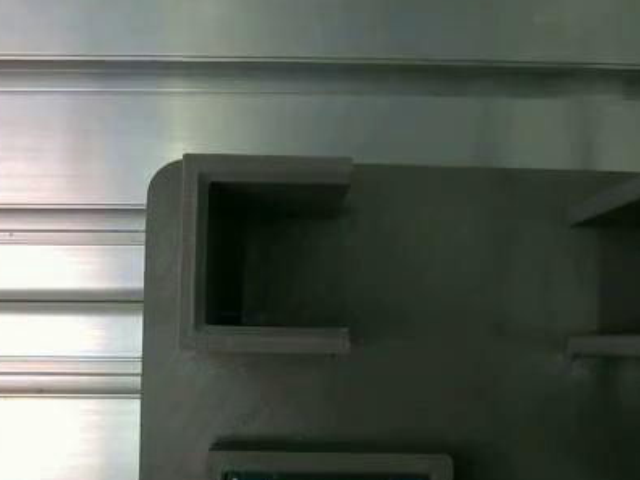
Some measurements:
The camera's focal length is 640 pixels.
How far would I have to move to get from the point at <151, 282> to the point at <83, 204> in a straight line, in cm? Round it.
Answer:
3
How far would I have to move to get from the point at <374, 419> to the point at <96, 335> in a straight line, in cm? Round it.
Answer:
7
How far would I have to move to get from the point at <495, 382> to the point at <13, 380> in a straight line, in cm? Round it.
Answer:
12
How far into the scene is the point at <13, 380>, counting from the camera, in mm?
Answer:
160
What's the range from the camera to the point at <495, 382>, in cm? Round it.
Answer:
16
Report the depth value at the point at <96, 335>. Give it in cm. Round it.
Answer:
16
